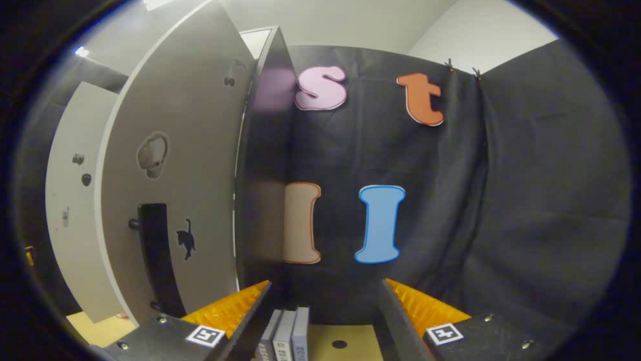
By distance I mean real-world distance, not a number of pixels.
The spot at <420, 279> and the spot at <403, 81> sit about 895 mm from each other.
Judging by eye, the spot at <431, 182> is 664 mm from the camera.
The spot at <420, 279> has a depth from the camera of 639 mm.
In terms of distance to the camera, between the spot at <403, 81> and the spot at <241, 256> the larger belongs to the spot at <403, 81>.
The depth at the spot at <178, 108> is 193 mm.
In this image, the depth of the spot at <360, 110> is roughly 696 mm.
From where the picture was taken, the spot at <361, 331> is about 624 mm away.
